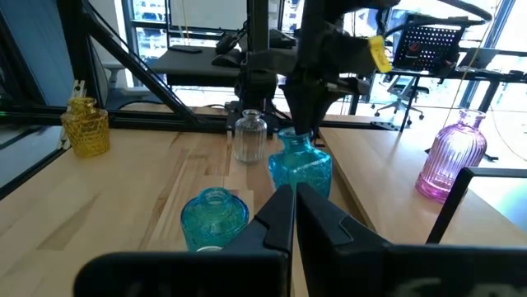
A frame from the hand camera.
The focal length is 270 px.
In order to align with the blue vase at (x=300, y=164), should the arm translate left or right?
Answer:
right
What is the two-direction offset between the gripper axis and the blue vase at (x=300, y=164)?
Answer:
right 0.031 m, down 0.083 m
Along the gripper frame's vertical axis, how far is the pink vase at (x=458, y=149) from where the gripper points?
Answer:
down 0.070 m
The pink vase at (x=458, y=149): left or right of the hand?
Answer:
right
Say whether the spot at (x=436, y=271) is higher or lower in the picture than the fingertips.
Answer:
lower
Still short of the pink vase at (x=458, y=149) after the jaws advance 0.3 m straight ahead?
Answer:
nope
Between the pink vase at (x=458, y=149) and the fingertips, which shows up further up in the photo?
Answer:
the pink vase at (x=458, y=149)
